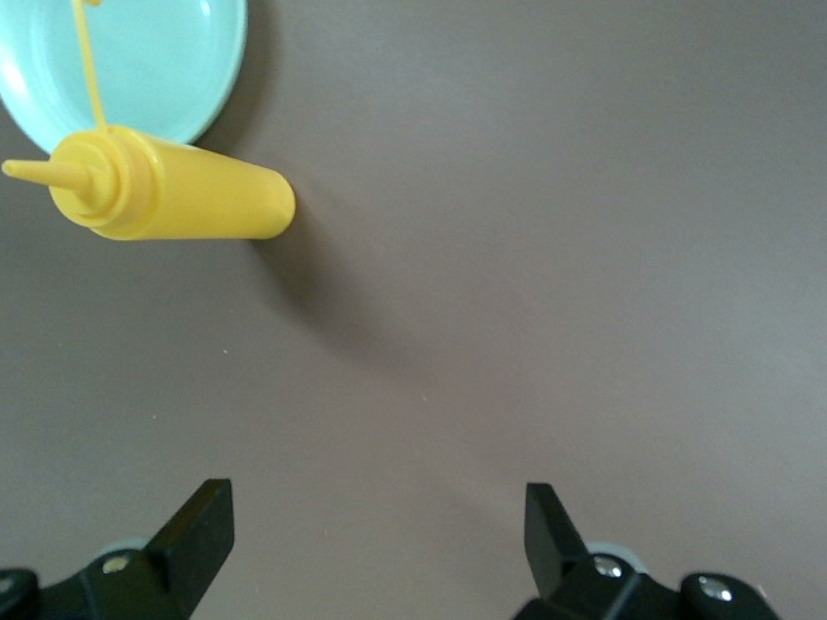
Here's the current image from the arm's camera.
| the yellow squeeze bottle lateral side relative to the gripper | left |
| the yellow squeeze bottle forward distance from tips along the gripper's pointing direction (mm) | 44 |
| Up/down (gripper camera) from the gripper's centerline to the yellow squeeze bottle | up |
